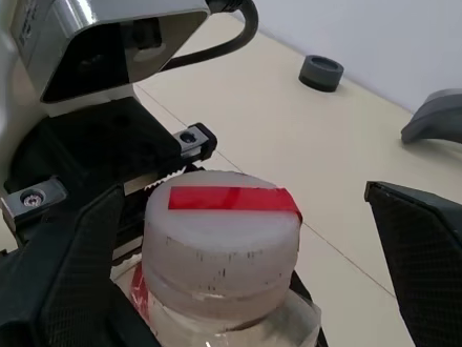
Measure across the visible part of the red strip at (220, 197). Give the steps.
Real size ~ 3.4 cm
Endpoints: (170, 193), (297, 205)
Apparent size = sqrt((297 - 170)**2 + (205 - 193)**2) = 128 px
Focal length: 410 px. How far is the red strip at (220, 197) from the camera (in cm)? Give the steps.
Distance from the camera = focal length * real size / apparent size = 410 * 3.4 / 128 = 10.9 cm
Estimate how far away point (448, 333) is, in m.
0.070
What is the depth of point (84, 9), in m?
0.086
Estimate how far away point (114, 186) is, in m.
0.092
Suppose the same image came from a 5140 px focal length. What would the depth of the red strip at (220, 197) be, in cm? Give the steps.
Distance from the camera = focal length * real size / apparent size = 5140 * 3.4 / 128 = 136.5 cm
